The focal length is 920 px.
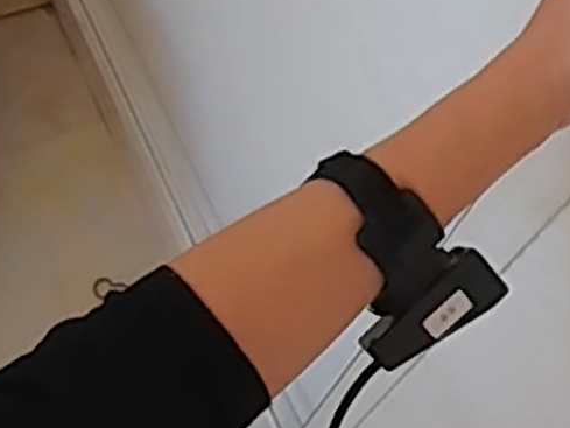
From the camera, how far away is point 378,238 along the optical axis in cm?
41.9

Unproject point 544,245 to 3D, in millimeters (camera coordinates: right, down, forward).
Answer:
(176, 22, 677)

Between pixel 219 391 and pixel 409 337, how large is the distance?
0.10m

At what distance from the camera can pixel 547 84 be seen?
0.44m

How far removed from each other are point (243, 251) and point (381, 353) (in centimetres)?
10.1

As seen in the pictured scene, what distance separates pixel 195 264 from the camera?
0.40 meters

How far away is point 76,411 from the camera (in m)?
0.35

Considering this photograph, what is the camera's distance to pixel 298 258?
40.2 cm

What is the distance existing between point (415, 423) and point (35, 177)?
2.956 feet

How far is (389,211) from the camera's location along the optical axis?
419 mm

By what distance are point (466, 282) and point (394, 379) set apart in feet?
1.81

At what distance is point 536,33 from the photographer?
17.70 inches

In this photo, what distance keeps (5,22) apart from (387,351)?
157.1 cm

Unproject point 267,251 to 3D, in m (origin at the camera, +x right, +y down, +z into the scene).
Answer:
(-0.008, 0.016, 0.397)

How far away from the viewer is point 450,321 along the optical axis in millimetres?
450

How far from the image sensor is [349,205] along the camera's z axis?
16.40 inches

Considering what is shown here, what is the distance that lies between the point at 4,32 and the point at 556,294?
1439mm

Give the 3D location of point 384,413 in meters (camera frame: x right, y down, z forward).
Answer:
(0.102, 0.211, 1.012)
